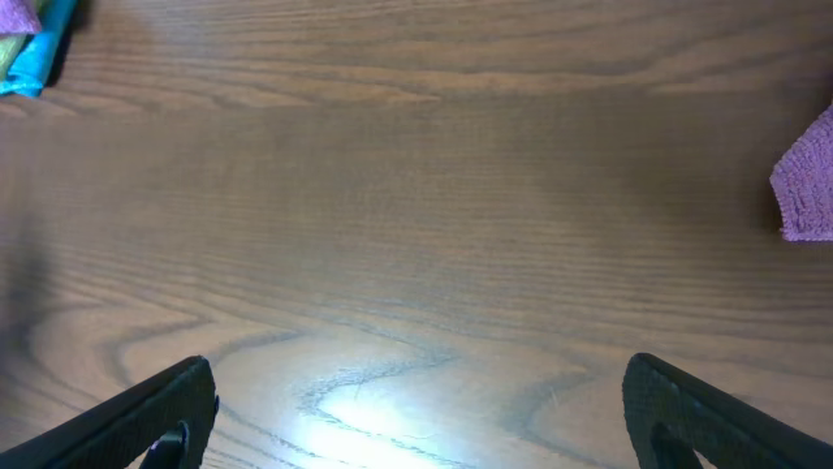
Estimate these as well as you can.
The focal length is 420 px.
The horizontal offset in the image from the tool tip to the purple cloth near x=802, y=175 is 21 centimeters right.
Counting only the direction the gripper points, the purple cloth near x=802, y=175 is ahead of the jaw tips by 15 centimeters.
